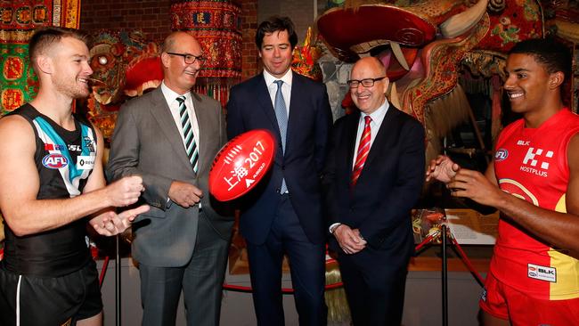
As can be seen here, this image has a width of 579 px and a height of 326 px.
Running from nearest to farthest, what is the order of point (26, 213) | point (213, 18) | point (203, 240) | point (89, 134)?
point (26, 213)
point (89, 134)
point (203, 240)
point (213, 18)

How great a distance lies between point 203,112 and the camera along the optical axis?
7.74 ft

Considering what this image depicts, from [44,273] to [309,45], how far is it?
251 cm

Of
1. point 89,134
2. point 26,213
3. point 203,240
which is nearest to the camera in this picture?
point 26,213

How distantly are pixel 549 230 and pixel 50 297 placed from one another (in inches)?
68.7

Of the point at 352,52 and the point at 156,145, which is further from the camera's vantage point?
the point at 352,52

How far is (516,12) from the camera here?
3.61 m

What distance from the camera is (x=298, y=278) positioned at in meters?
2.35

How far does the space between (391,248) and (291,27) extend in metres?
1.18

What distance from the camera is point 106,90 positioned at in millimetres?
4043

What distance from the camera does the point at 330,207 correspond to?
232 cm

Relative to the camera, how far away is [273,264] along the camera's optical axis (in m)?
2.39

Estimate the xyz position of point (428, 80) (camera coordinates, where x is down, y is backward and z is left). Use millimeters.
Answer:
(-606, -3557, -1026)

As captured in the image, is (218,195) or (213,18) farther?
(213,18)

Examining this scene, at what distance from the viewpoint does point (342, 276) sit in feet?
7.71

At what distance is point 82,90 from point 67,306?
0.81 meters

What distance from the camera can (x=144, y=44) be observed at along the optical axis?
13.8 ft

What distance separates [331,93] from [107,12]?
4.73 meters

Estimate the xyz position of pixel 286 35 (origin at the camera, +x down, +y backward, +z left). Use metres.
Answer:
(-0.62, -2.36, 0.02)

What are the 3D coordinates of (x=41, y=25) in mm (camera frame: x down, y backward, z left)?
(-900, -3160, 1622)

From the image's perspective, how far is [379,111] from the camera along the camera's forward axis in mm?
2314

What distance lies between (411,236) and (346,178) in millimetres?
410

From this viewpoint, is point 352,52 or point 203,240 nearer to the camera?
point 203,240
